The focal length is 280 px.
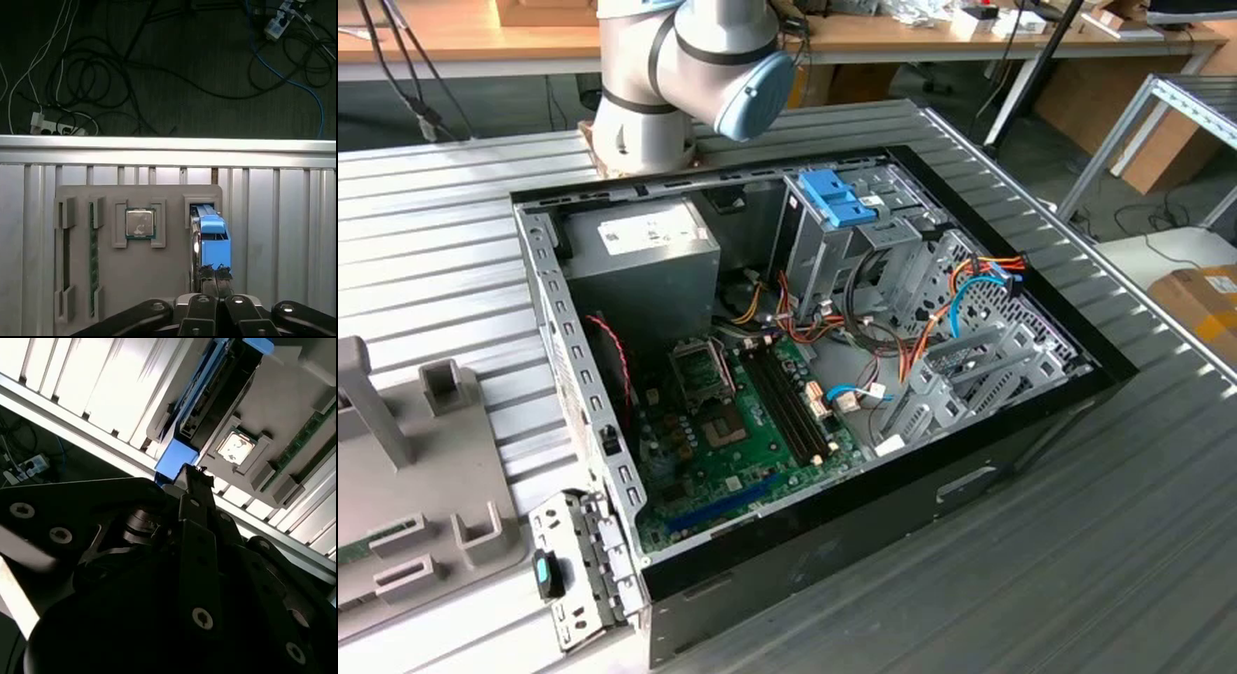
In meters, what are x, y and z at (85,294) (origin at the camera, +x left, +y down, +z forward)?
(0.102, 0.157, 0.348)

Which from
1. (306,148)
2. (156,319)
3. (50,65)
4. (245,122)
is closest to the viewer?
(156,319)

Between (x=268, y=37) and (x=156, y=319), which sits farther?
(x=268, y=37)

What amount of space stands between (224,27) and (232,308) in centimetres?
125.4

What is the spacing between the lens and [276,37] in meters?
1.126

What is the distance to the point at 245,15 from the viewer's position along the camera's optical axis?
115.0cm

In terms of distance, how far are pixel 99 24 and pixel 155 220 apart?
1129mm

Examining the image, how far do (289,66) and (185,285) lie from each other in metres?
1.100

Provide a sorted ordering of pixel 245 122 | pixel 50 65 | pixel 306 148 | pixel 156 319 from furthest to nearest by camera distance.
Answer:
pixel 50 65
pixel 245 122
pixel 306 148
pixel 156 319

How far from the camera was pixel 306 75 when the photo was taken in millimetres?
1130

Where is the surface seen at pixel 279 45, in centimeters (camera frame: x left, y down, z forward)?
(-47.1, -51.9, 114.2)

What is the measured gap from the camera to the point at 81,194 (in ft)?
1.152

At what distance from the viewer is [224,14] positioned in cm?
115.6

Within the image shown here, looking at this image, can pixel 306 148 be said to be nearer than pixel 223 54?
Yes

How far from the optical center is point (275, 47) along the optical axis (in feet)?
3.746

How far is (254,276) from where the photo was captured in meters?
0.342

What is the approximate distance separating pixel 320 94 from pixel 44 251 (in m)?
1.186

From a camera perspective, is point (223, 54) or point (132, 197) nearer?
point (132, 197)

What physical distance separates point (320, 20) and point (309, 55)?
160 millimetres

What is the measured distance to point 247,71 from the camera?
114.6cm

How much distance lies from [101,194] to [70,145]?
76mm

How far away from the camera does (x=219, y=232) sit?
0.189 meters

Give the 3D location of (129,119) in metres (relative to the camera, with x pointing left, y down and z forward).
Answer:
(0.161, -0.203, 1.178)
